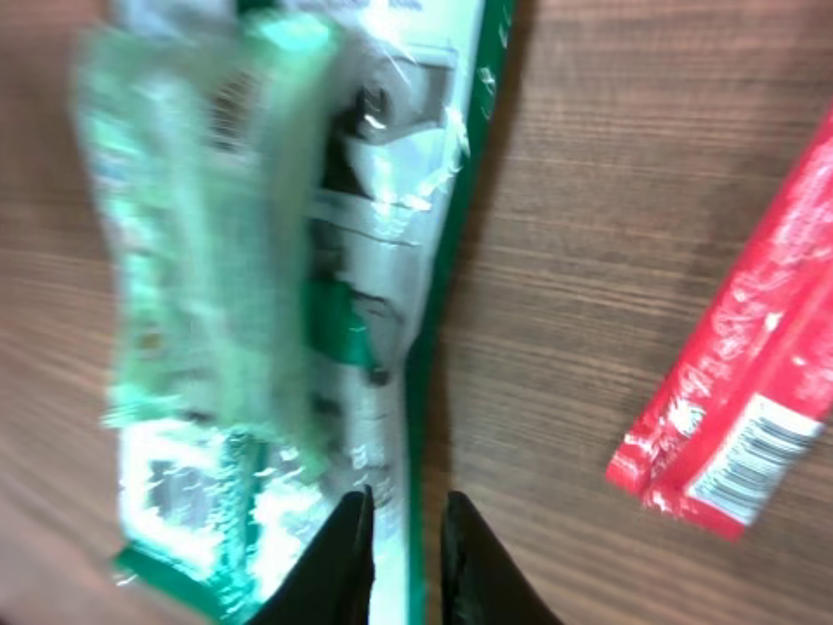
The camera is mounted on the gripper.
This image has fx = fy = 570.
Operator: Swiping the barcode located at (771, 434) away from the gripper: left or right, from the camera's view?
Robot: right
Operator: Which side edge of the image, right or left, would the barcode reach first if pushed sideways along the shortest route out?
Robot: right
